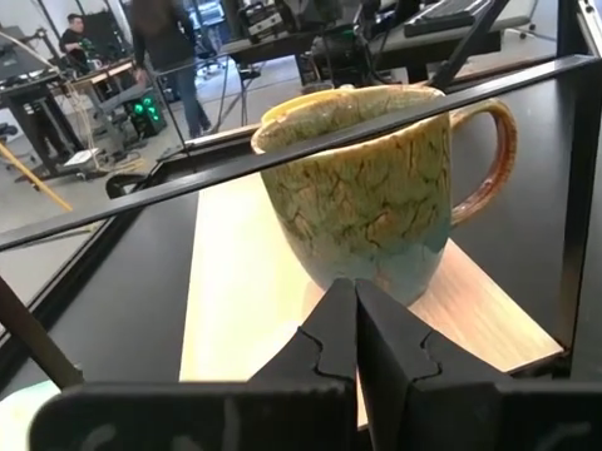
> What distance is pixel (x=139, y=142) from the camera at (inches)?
approximately 200.0 in
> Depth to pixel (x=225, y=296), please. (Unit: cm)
approximately 31.3 cm
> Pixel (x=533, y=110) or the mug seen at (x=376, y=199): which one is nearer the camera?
the mug seen at (x=376, y=199)
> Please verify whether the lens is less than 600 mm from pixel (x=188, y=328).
yes
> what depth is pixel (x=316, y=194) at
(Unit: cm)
approximately 18.5 cm
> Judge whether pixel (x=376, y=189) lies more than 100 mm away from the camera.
yes
